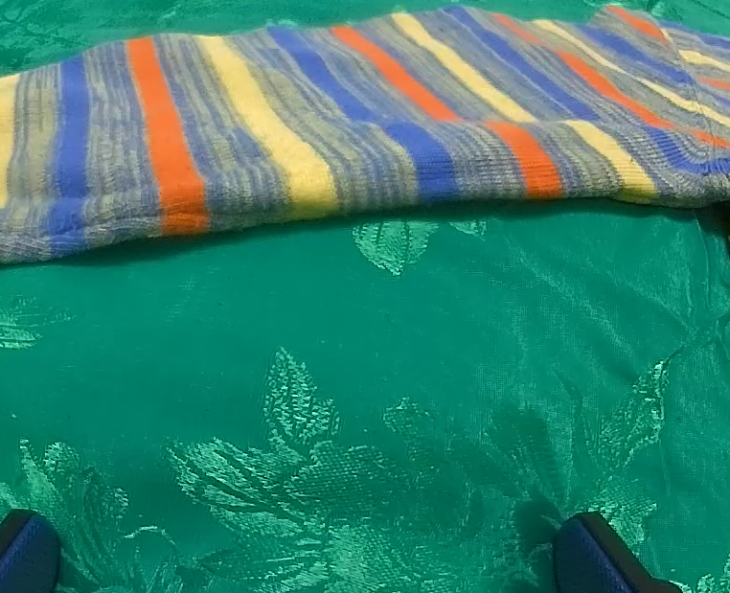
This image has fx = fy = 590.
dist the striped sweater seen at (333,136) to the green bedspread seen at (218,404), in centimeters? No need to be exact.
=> Roughly 8 centimeters in a straight line.
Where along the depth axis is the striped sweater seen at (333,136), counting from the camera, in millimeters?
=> It's about 161 millimeters away.
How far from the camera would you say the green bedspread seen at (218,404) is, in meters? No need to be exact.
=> Close to 0.11 meters.
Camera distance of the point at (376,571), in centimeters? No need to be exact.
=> Roughly 10 centimeters from the viewpoint.
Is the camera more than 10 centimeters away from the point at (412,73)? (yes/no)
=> Yes.
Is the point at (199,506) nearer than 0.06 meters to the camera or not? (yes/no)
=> No.
